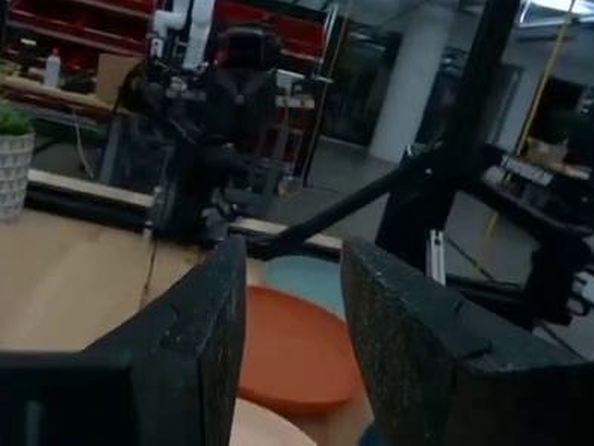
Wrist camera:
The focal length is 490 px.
distance gripper fingertips→the orange plate near (x=300, y=368) in inches? Just the number.
17.4
